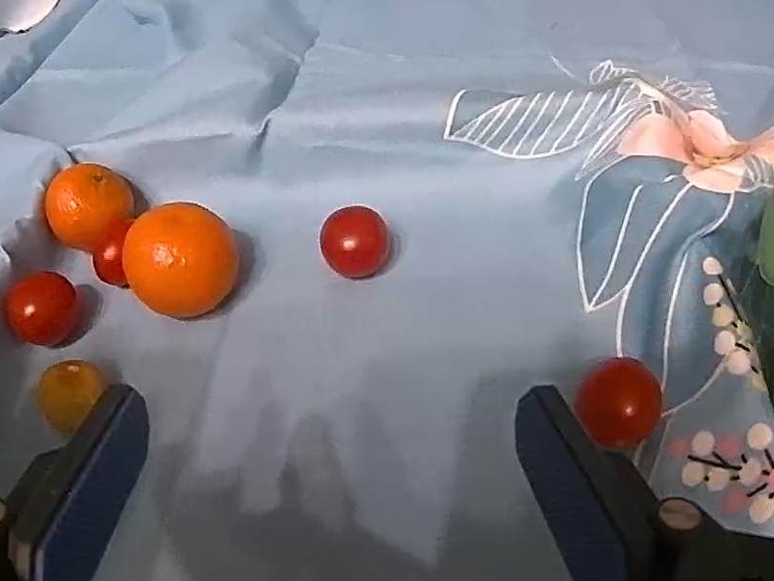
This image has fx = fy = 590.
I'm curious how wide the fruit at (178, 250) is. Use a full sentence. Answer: The span of the fruit at (178, 250) from edge to edge is 1.7 inches.
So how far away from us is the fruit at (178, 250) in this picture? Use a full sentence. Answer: Seen from the camera, the fruit at (178, 250) lies at a depth of 8.2 inches.
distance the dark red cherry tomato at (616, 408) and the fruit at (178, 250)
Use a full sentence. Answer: The straight-line distance between the dark red cherry tomato at (616, 408) and the fruit at (178, 250) is 6.1 inches.
